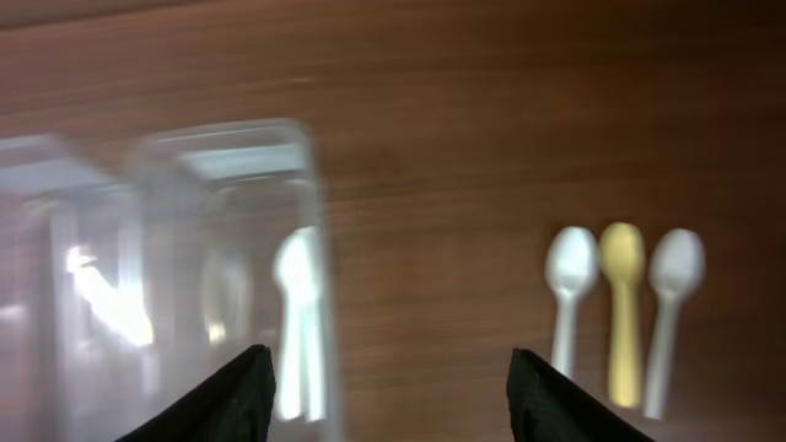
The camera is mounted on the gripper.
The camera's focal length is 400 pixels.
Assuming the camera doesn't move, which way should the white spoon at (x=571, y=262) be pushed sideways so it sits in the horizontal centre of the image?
left
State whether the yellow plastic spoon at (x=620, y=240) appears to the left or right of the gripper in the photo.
right
